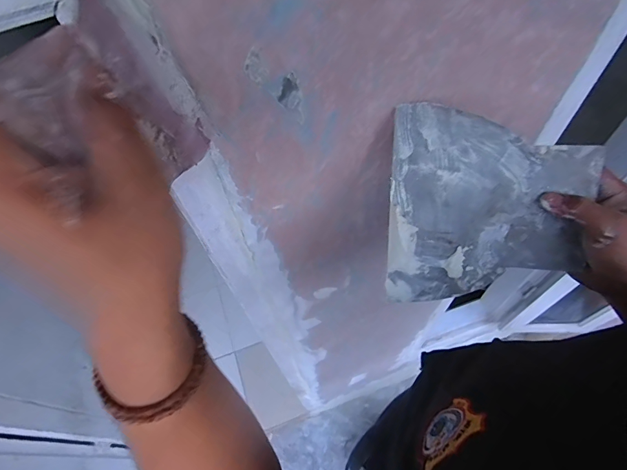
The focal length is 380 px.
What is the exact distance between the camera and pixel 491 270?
367mm

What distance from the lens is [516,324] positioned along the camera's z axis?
1.437 meters

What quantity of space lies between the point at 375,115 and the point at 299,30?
0.388ft

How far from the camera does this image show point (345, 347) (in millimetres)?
1009

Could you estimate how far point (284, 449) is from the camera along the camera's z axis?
1.655 metres

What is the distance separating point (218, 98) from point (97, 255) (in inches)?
6.85

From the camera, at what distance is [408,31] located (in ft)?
0.952

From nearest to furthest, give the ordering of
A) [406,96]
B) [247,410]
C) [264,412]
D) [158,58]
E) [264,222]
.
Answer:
[158,58] → [247,410] → [406,96] → [264,222] → [264,412]

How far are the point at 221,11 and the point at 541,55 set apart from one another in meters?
0.313

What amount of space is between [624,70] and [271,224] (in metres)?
0.997

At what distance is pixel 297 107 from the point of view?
0.313m

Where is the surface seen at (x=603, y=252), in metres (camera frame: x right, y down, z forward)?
(0.251, 0.015, 0.326)

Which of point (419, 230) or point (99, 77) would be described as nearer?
point (99, 77)

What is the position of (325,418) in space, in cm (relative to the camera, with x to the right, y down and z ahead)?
(5.6, 85.8, 175.9)

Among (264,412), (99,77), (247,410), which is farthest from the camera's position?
(264,412)

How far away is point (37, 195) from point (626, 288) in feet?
1.429

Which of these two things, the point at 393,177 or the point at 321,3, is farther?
the point at 393,177

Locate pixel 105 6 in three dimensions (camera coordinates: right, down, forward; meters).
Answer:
(-0.097, -0.106, 0.175)

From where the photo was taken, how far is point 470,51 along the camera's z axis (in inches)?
13.19

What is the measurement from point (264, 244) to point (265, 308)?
0.202m

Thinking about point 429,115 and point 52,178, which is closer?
point 52,178

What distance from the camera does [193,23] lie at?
0.769 ft

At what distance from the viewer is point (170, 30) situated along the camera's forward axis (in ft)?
0.766
